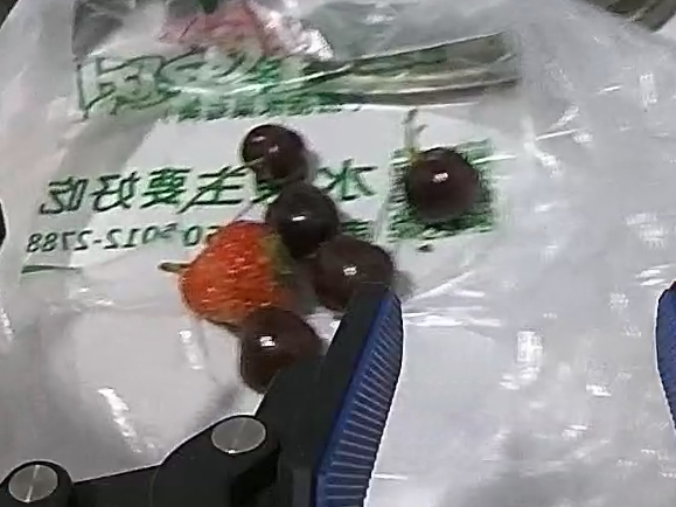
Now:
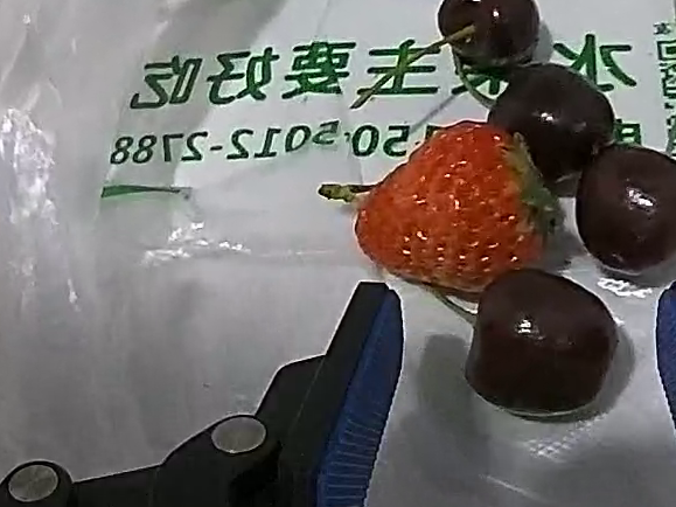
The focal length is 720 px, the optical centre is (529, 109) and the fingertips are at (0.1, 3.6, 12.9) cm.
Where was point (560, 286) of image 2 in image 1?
[295, 321]
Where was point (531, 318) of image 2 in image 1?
[273, 338]
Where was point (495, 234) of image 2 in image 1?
[254, 288]
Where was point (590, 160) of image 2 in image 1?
[320, 244]
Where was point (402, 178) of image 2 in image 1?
[203, 257]
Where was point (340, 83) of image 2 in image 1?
[179, 197]
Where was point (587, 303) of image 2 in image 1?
[304, 328]
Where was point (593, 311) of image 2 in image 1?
[309, 336]
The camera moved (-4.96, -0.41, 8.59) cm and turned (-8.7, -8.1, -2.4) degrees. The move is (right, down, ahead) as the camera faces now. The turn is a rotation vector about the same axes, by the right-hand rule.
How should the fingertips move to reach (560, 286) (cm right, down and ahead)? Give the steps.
Same point in image 1: (295, 321)
Lens distortion: too large to triangulate
Depth by eye ~ 12.8 cm
Right of the camera = (x - centre x) * depth / focal length = (560 - 529) * 12.8 / 720 = 0.6 cm
Down from the camera = (y - centre y) * depth / focal length = (286 - 109) * 12.8 / 720 = 3.1 cm
Offset = (right, down, depth) - fingertips = (0.6, 3.1, 12.8) - (0.1, 3.6, 12.9) = (0.5, -0.5, -0.1) cm
Between the fingers? yes
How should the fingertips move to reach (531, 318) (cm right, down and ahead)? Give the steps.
Same point in image 1: (273, 338)
Lens distortion: too large to triangulate
Depth by eye ~ 12.2 cm
Right of the camera = (x - centre x) * depth / focal length = (531 - 529) * 12.2 / 720 = 0.0 cm
Down from the camera = (y - centre y) * depth / focal length = (318 - 109) * 12.2 / 720 = 3.5 cm
Offset = (right, down, depth) - fingertips = (0.0, 3.5, 12.2) - (0.1, 3.6, 12.9) = (-0.1, -0.1, -0.7) cm
Between the fingers? yes
